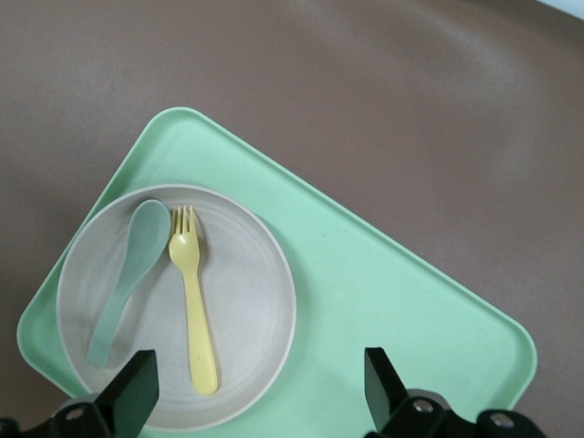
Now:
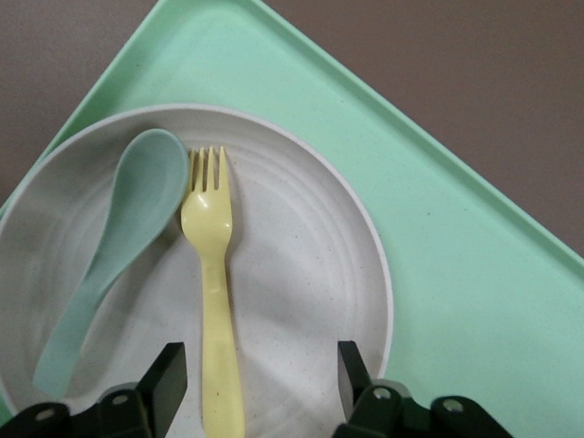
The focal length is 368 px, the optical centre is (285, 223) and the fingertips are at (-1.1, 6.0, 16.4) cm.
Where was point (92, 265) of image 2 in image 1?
[118, 283]
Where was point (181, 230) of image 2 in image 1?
[170, 258]
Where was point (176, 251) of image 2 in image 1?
[168, 271]
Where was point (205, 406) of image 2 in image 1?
[191, 366]
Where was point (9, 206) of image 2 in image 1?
[69, 251]
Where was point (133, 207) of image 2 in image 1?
[140, 247]
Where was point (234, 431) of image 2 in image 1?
[210, 383]
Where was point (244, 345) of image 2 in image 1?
[213, 327]
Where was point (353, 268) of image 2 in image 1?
[275, 273]
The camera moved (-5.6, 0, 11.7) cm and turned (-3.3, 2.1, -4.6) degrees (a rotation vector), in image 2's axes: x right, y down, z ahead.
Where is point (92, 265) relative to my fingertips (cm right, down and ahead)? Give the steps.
Same point in image 1: (118, 283)
Lens distortion: small
With the camera's turn undone = (118, 283) rotated by (3.3, -2.1, 4.6) degrees = (99, 248)
Shift in y = 248 - 265 = -17 px
Pixels from centre = 248 - 223 = 25 px
Depth = (focal length · move down - pixels from centre · move ahead) / shift = (368 · 0 - 25 · 11.7) / (-17) = (0 - 292.5) / (-17) = -292.5 / (-17) = 17.2 cm
Right of the camera = (x - centre x) · depth / focal length = (92 - 285) · 17.2 / 368 = -9.0 cm
Down from the camera = (y - centre y) · depth / focal length = (265 - 223) · 17.2 / 368 = 2.0 cm
Offset = (right, down, depth) - fingertips = (-9.0, 2.0, 17.2) - (-1.1, 6.0, 16.4) = (-7.9, -4.0, 0.8) cm
Between the fingers? no
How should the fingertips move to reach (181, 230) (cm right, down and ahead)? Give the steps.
Same point in image 1: (170, 258)
Lens distortion: small
With the camera's turn undone = (170, 258) rotated by (3.3, -2.1, 4.6) degrees = (154, 227)
Shift in x = 154 - 181 = -27 px
Pixels from centre = 154 - 285 = -131 px
Depth = (focal length · move right - pixels from centre · move ahead) / shift = (368 · (-5.6) - (-131) · 11.7) / (-27) = (-2060.8 - (-1532.7)) / (-27) = -528.1 / (-27) = 19.6 cm
Right of the camera = (x - centre x) · depth / focal length = (181 - 285) · 19.6 / 368 = -5.5 cm
Down from the camera = (y - centre y) · depth / focal length = (230 - 223) · 19.6 / 368 = 0.4 cm
Offset = (right, down, depth) - fingertips = (-5.5, 0.4, 19.6) - (-1.1, 6.0, 16.4) = (-4.4, -5.6, 3.2) cm
Between the fingers? no
